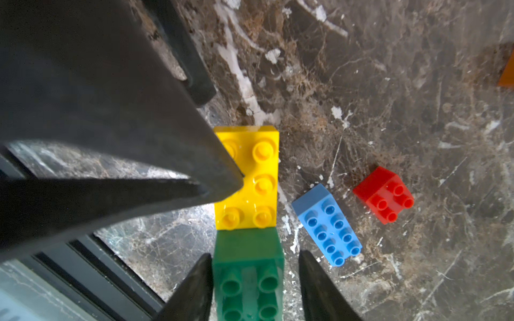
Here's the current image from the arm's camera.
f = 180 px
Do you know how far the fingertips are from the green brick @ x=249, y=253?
1.8 cm
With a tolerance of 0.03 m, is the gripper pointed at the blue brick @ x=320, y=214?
no
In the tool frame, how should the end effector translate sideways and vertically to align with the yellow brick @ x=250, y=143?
0.3 cm left; 5.8 cm up
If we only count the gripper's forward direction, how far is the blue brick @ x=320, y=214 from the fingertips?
5.0 cm
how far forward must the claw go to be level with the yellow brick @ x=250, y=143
1.3 cm
